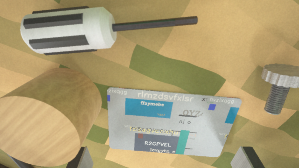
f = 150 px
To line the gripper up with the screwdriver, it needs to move 4cm left.
